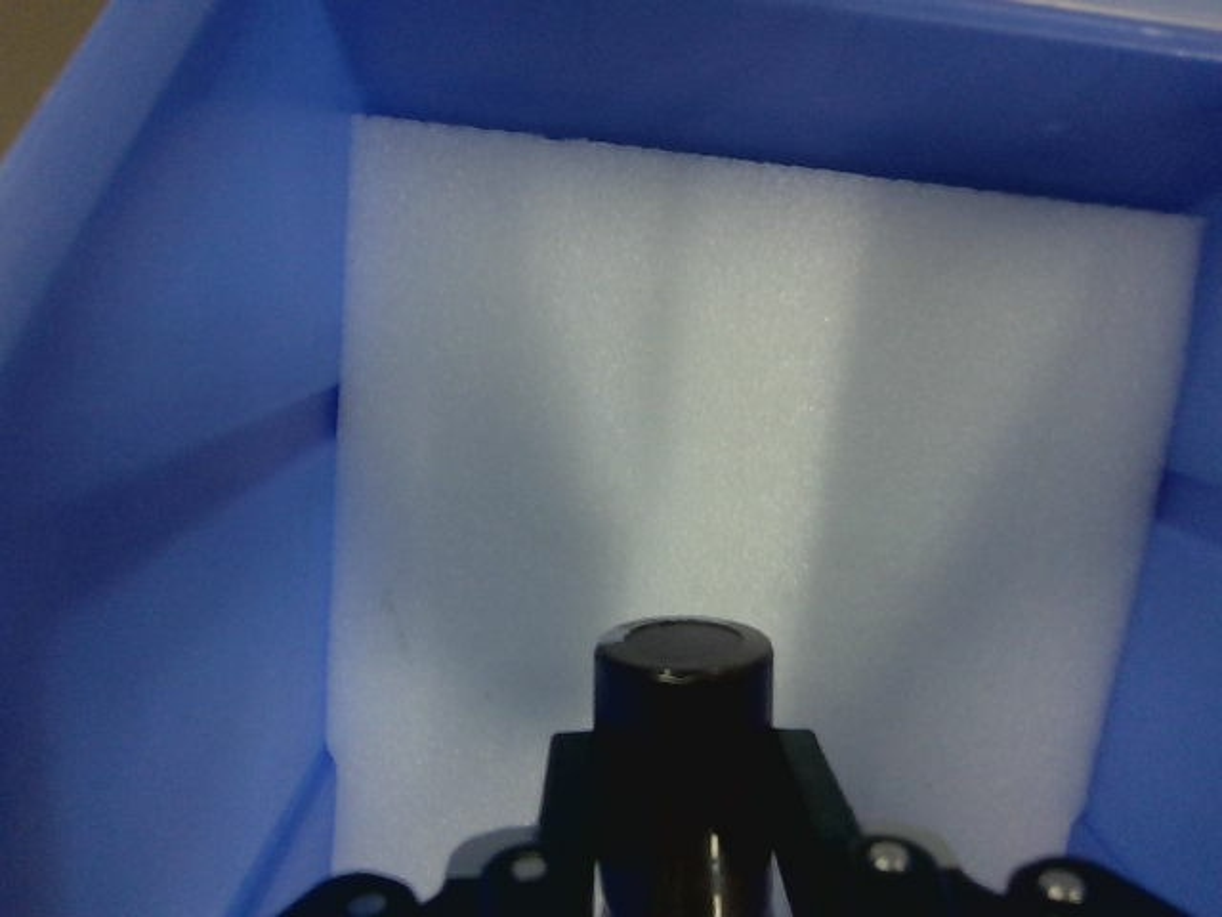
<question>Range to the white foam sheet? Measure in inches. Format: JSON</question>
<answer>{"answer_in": 8.2}</answer>
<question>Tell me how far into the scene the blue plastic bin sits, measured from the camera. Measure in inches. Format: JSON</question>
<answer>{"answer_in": 4.9}</answer>
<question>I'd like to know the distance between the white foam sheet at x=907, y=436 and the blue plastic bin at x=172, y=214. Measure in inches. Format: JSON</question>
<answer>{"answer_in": 6.2}</answer>
